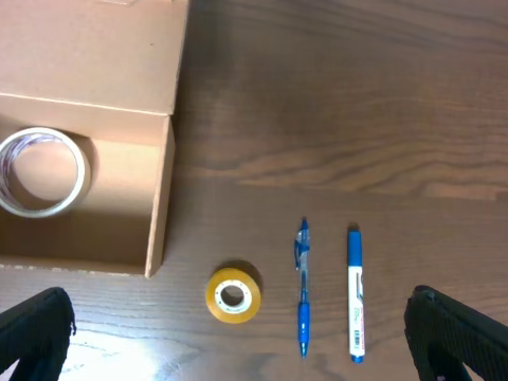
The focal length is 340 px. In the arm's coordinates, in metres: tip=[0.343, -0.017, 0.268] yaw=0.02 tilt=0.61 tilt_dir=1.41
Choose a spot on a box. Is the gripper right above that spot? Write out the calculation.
Box: at (64, 65)
Where the gripper would land: (203, 264)
Gap right in the picture ≈ -0.126 m
Gap up in the picture ≈ 0.169 m
Picture right, in the arm's axes = (cos(yaw), sin(yaw)) = (cos(0.02), sin(0.02)) = (1.000, 0.020)
Picture up, in the arm's axes = (-sin(yaw), cos(yaw)) = (-0.020, 1.000)
Move = gap right · picture right + gap up · picture up = -0.126 · (1.000, 0.020) + 0.169 · (-0.020, 1.000) = (-0.129, 0.166) m
New position = tip + move = (0.343, -0.017) + (-0.129, 0.166) = (0.214, 0.149) m
Distance to move = √((-0.129)² + 0.166²) = 0.210 m
Lined up (within 0.02 m)? 0.210 ≥ 0.02, so no
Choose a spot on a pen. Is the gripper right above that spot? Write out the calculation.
Pen: at (301, 248)
Where the gripper would land: (203, 264)
Gap right in the picture ≈ 0.106 m
Gap up in the picture ≈ 0.018 m
Picture right, in the arm's axes = (cos(yaw), sin(yaw)) = (cos(0.02), sin(0.02)) = (1.000, 0.020)
Picture up, in the arm's axes = (-sin(yaw), cos(yaw)) = (-0.020, 1.000)
Move = gap right · picture right + gap up · picture up = 0.106 · (1.000, 0.020) + 0.018 · (-0.020, 1.000) = (0.106, 0.020) m
New position = tip + move = (0.343, -0.017) + (0.106, 0.020) = (0.449, 0.003) m
Distance to move = √(0.106² + 0.020²) = 0.108 m
Lined up (within 0.02 m)? 0.108 ≥ 0.02, so no
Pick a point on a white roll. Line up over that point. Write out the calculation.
White roll: at (35, 135)
Where the gripper would land: (203, 264)
Gap right in the picture ≈ -0.175 m
Gap up in the picture ≈ 0.128 m
Picture right, in the arm's axes = (cos(yaw), sin(yaw)) = (cos(0.02), sin(0.02)) = (1.000, 0.020)
Picture up, in the arm's axes = (-sin(yaw), cos(yaw)) = (-0.020, 1.000)
Move = gap right · picture right + gap up · picture up = -0.175 · (1.000, 0.020) + 0.128 · (-0.020, 1.000) = (-0.178, 0.124) m
New position = tip + move = (0.343, -0.017) + (-0.178, 0.124) = (0.165, 0.107) m
Distance to move = √((-0.178)² + 0.124²) = 0.217 m
Lined up to begin with (within 0.02 m)? 0.217 ≥ 0.02, so no
